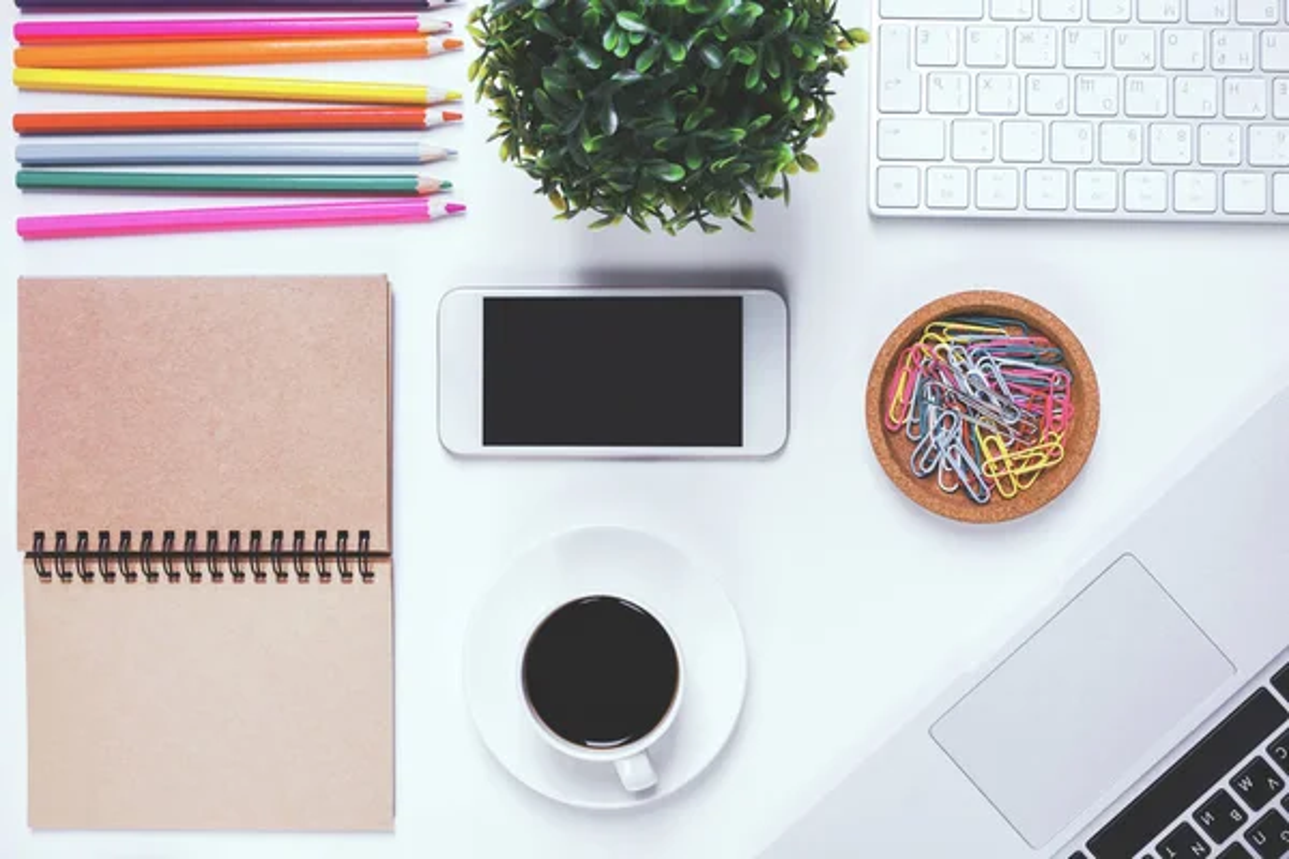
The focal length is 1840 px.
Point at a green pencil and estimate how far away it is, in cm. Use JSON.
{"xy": [233, 183], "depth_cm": 71.8}
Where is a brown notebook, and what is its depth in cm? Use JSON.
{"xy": [207, 552], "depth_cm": 72.0}
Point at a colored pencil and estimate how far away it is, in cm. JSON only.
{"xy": [237, 121], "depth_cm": 71.7}
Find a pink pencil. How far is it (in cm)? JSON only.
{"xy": [237, 217], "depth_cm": 72.0}
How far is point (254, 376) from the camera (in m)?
0.72
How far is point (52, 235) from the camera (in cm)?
72.4
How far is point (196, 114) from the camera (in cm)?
71.7
